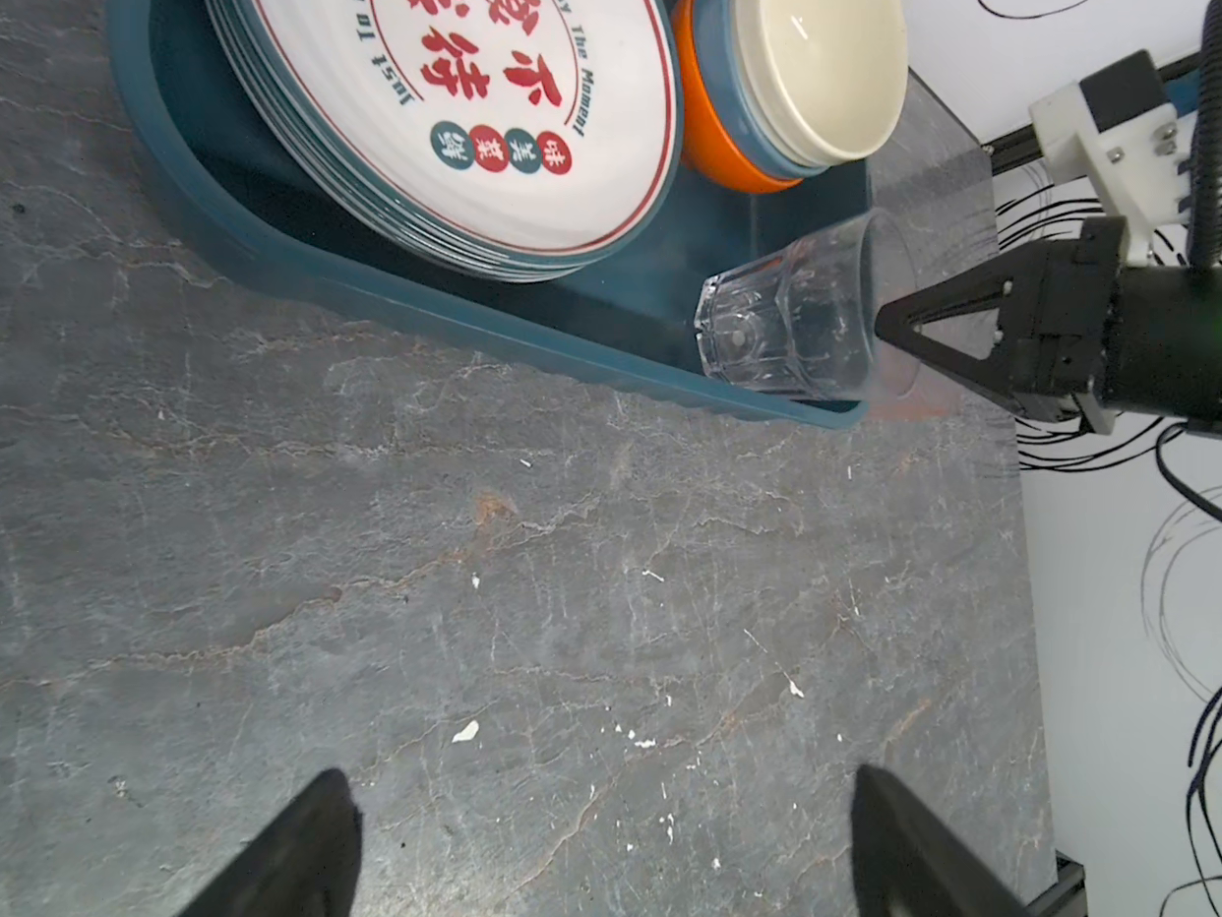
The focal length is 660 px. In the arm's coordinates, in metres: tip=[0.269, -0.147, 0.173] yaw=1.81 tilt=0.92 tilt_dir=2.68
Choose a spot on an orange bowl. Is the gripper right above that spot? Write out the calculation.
Orange bowl: at (715, 157)
Spot straight below the gripper: (269, 666)
Error right in the image ≈ 0.180 m
Error up in the image ≈ 0.221 m
Image right, in the arm's axes = (cos(yaw), sin(yaw)) = (cos(1.81), sin(1.81)) = (-0.237, 0.972)
Image up, in the arm's axes = (-sin(yaw), cos(yaw)) = (-0.972, -0.237)
Move = error right * image right + error up * image up = 0.180 * (-0.237, 0.972) + 0.221 * (-0.972, -0.237) = (-0.257, 0.123) m
Target = tip + move = (0.269, -0.147) + (-0.257, 0.123) = (0.012, -0.024) m
Distance to move = sqrt((-0.257)^2 + 0.123^2) = 0.285 m
Lined up (within 0.02 m)? 0.285 >= 0.02, so no
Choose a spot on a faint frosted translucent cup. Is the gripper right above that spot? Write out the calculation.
Faint frosted translucent cup: at (787, 314)
Spot straight below the gripper: (269, 666)
Error right in the image ≈ 0.196 m
Error up in the image ≈ 0.137 m
Image right, in the arm's axes = (cos(yaw), sin(yaw)) = (cos(1.81), sin(1.81)) = (-0.237, 0.972)
Image up, in the arm's axes = (-sin(yaw), cos(yaw)) = (-0.972, -0.237)
Move = error right * image right + error up * image up = 0.196 * (-0.237, 0.972) + 0.137 * (-0.972, -0.237) = (-0.180, 0.158) m
Target = tip + move = (0.269, -0.147) + (-0.180, 0.158) = (0.089, 0.011) m
Distance to move = sqrt((-0.180)^2 + 0.158^2) = 0.240 m
Lined up (within 0.02 m)? 0.240 >= 0.02, so no
